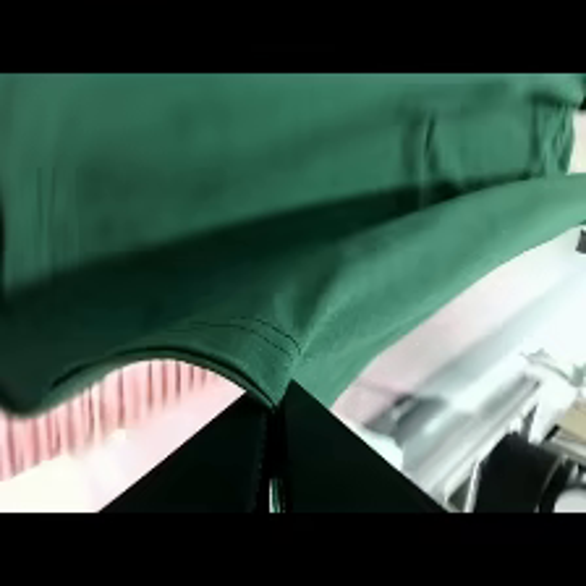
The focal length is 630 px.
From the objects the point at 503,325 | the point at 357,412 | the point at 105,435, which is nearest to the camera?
the point at 105,435

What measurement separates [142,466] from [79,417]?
0.057m

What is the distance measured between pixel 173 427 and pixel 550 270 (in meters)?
0.638

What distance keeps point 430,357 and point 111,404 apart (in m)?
0.393

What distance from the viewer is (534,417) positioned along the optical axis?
0.918 meters

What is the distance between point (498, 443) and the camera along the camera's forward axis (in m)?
0.775

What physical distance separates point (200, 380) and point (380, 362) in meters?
0.238

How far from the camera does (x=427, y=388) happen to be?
0.639 metres

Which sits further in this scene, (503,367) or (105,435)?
(503,367)

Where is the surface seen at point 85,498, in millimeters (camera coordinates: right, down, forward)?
(-94, 97, 313)

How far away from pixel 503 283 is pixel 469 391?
128 millimetres

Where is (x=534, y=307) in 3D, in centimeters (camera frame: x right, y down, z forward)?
(33.9, 0.5, 81.3)

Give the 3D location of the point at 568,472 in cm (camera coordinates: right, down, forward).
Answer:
(34.7, 19.9, 73.8)

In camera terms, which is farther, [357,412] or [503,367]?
[503,367]

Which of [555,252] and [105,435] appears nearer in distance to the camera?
[105,435]

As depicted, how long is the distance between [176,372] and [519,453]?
1.876 ft

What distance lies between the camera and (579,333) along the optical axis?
1003mm

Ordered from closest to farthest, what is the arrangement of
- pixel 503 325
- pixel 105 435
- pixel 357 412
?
pixel 105 435
pixel 357 412
pixel 503 325

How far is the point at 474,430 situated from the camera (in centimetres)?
76.8

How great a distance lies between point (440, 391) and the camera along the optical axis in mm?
663

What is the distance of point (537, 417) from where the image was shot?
93.1cm

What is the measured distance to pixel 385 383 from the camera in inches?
22.34

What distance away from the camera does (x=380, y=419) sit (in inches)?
22.87
